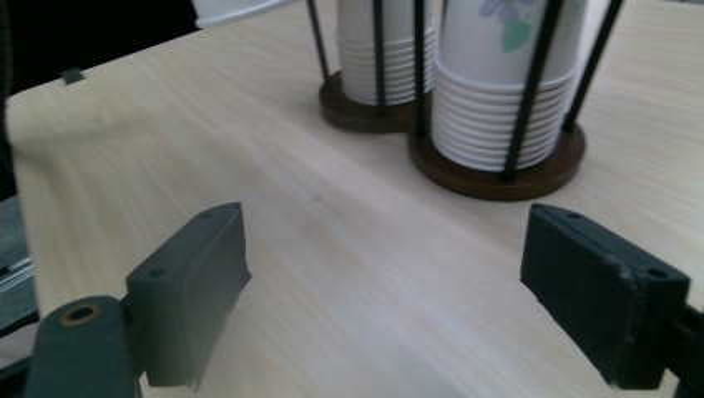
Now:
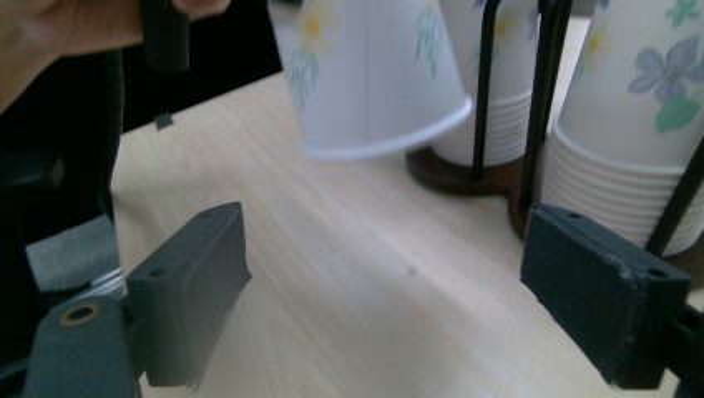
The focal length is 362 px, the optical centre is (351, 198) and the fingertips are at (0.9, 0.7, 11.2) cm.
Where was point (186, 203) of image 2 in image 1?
[98, 152]
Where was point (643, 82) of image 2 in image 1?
[489, 5]
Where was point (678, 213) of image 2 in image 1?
[524, 124]
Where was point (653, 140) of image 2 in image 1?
[501, 59]
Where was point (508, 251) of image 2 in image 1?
[404, 176]
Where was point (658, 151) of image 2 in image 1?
[506, 70]
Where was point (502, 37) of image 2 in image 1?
out of view
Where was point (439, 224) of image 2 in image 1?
[345, 158]
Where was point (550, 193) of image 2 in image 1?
[437, 121]
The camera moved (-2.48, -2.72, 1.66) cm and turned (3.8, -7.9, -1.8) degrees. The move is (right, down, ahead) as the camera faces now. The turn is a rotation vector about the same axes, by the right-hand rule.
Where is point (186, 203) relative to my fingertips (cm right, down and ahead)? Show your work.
Same point in image 1: (98, 152)
Lens distortion: small
Without the rotation = (98, 152) rotated by (-3.8, 7.9, 1.8) degrees = (169, 172)
Parallax in y = 172 - 203 = -31 px
Pixels from centre = 172 - 198 = -26 px
Depth = (focal length * move down - pixels from centre * move ahead) / parallax = (362 * (-2.72) - (-26) * 1.66) / (-31) = (-984.64 - (-43.16)) / (-31) = -941.48 / (-31) = 30.4 cm
Right of the camera = (x - centre x) * depth / focal length = (186 - 351) * 30.4 / 362 = -13.9 cm
Down from the camera = (y - centre y) * depth / focal length = (203 - 198) * 30.4 / 362 = 0.4 cm
From the fingertips = (right, down, depth) - fingertips = (-13.9, 0.4, 30.4) - (0.9, 0.7, 11.2) = (-14.8, -0.3, 19.2) cm
Between the fingers? no
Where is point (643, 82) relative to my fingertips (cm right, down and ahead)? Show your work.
Same point in image 1: (489, 5)
Lens distortion: small
Without the rotation = (489, 5) rotated by (-3.8, 7.9, 1.8) degrees = (550, 29)
Parallax in x = 550 - 643 = -93 px
Pixels from centre = 550 - 351 = 199 px
Depth = (focal length * move right - pixels from centre * move ahead) / parallax = (362 * (-2.48) - 199 * 1.66) / (-93) = (-897.76 - 330.34) / (-93) = -1228.1 / (-93) = 13.2 cm
Right of the camera ≈ 10.8 cm
Down from the camera ≈ -4.3 cm
From the fingertips = (right, down, depth) - fingertips = (10.8, -4.3, 13.2) - (0.9, 0.7, 11.2) = (9.9, -5.0, 2.0) cm
Between the fingers? no
